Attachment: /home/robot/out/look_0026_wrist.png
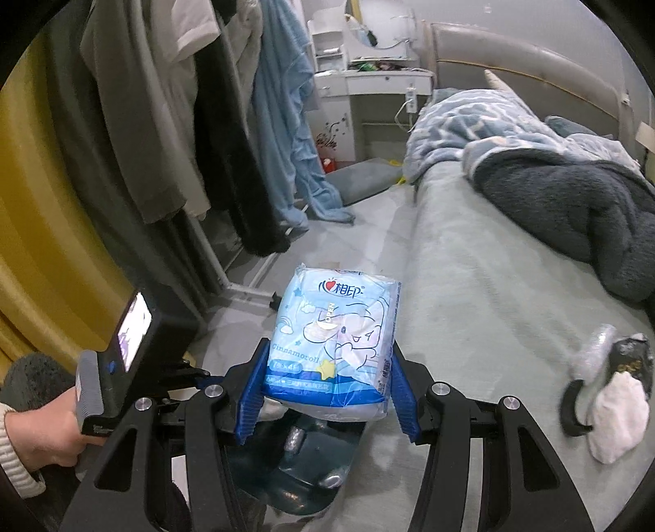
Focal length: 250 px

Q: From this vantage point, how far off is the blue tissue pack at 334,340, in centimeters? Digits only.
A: 10.2
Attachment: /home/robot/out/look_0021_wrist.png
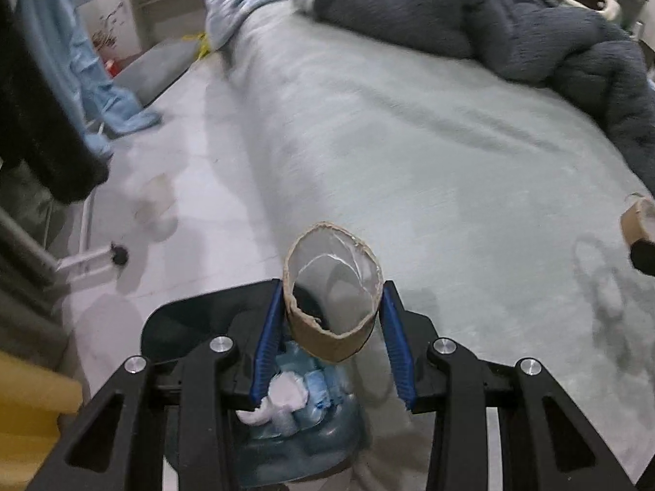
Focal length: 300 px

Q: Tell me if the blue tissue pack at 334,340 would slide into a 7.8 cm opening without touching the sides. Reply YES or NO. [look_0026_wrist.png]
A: YES.
